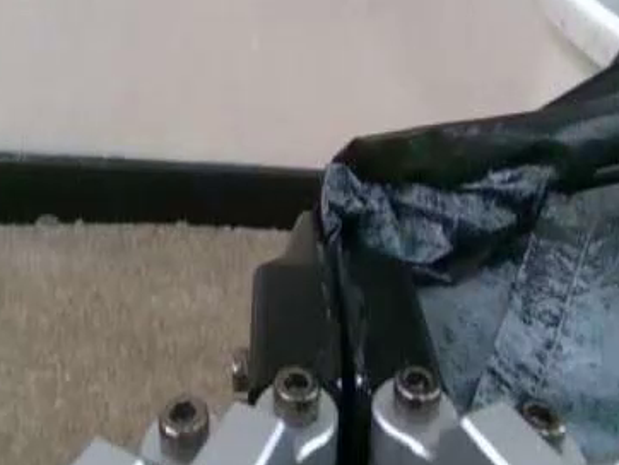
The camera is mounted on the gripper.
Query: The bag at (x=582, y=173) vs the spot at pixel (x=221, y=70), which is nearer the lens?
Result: Pretty sure it's the bag at (x=582, y=173).
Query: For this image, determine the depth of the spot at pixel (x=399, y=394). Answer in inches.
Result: That's 4 in.
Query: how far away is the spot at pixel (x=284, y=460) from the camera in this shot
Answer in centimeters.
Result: Depth: 8 cm.
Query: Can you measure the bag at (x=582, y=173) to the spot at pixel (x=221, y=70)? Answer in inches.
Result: I'd say 15 in.
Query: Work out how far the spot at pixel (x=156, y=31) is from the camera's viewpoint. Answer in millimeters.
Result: I'd say 453 mm.
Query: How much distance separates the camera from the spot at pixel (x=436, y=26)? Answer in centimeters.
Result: Maybe 52 cm.
